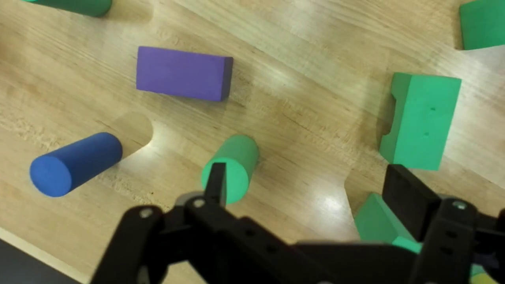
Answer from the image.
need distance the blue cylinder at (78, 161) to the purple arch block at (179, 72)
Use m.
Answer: About 0.118 metres.
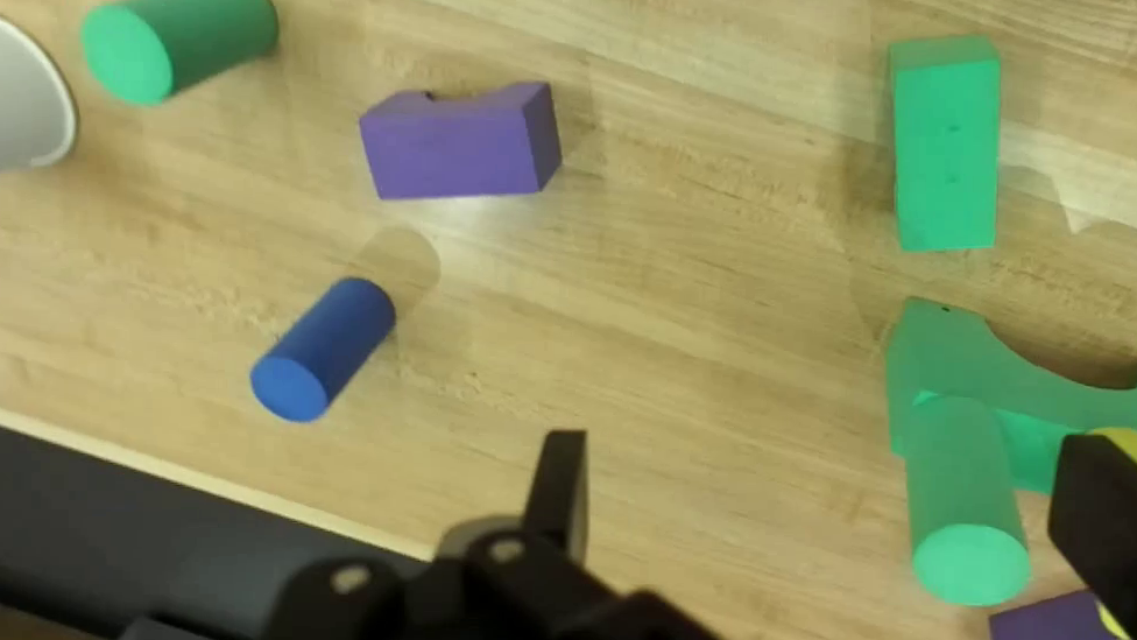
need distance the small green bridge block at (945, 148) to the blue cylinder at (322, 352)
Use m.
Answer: About 0.291 metres.
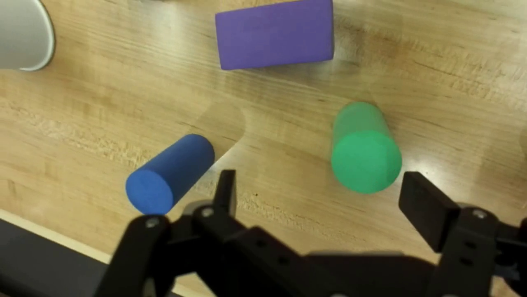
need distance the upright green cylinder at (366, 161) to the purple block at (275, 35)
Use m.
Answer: About 0.097 metres.
